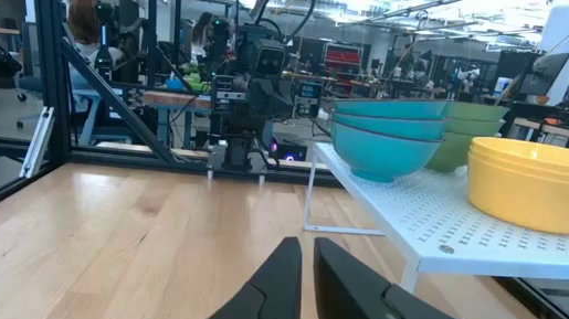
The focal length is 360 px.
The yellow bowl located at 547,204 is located 28.0 centimeters from the end effector's fingertips.
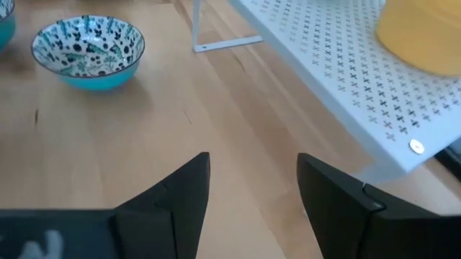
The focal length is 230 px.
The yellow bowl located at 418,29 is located 21.1 centimeters from the end effector's fingertips.
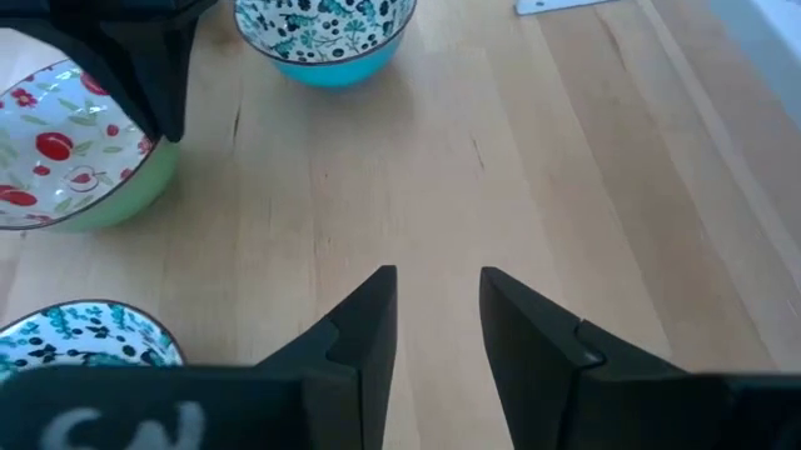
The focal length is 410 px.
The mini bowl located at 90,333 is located 18.3 centimeters from the end effector's fingertips.
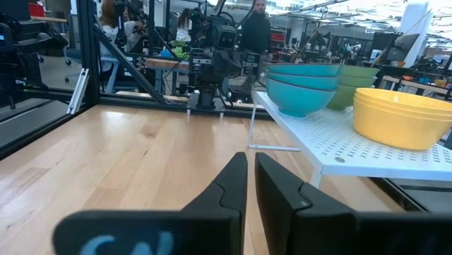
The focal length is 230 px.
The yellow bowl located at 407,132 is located 28.1 centimeters from the end effector's fingertips.
